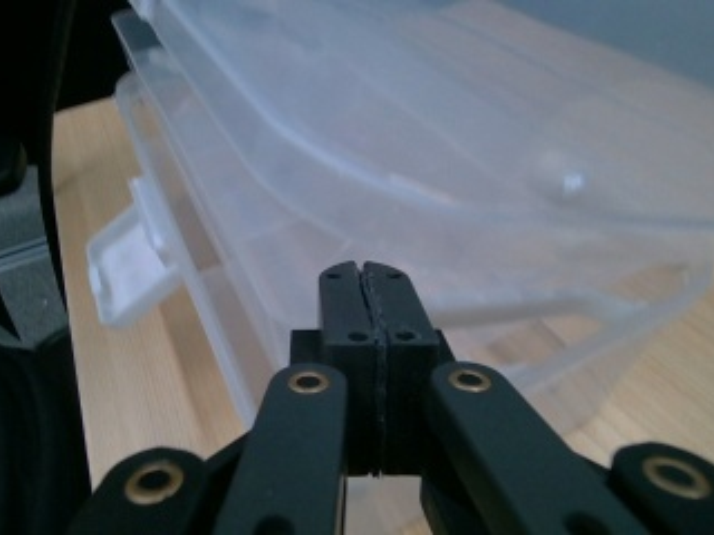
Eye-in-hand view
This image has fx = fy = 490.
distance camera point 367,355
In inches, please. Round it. 3 inches
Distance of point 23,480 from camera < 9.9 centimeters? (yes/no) No
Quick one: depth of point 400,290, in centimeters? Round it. 10 centimeters
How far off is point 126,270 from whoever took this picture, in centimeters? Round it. 24 centimeters
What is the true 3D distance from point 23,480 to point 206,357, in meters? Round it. 0.11 meters
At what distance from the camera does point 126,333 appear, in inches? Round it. 12 inches
